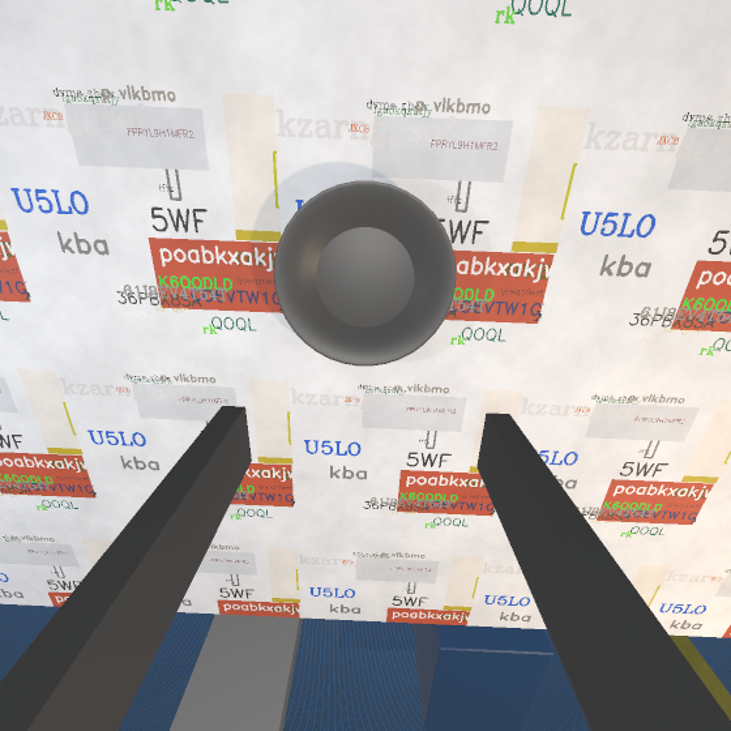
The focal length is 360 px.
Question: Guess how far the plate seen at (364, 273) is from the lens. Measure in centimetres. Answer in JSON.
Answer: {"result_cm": 34.5}

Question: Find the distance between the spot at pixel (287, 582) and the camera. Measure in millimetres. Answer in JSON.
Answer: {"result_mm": 527}

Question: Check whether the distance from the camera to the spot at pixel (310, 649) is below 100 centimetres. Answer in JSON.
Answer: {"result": false}

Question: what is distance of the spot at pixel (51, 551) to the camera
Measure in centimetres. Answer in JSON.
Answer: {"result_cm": 51.1}

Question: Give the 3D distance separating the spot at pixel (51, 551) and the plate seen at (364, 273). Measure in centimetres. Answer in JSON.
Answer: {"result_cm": 59.9}

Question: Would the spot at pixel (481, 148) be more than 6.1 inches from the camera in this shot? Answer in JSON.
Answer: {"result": true}

